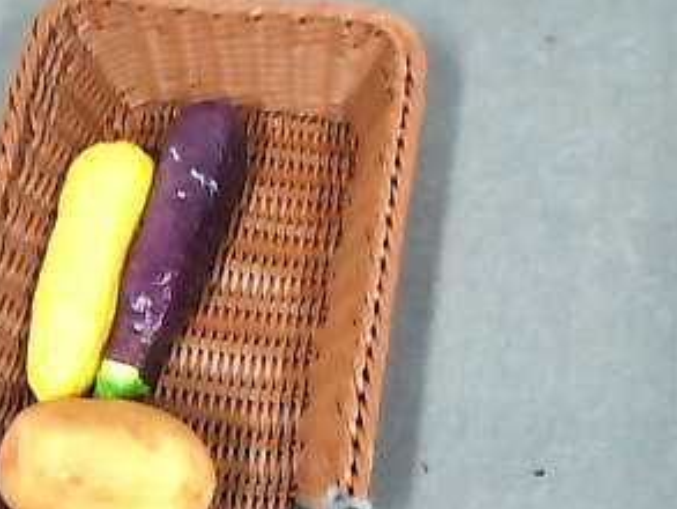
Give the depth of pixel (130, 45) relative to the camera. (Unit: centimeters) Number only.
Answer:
54.2
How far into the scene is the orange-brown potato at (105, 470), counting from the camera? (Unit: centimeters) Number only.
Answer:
41.7
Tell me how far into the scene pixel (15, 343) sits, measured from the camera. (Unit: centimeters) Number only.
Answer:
48.6
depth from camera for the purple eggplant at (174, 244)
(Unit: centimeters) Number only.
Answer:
48.2
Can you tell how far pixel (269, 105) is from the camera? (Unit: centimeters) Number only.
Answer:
55.7
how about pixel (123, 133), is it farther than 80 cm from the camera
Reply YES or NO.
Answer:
NO
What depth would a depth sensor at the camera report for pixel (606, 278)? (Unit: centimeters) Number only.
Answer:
52.5
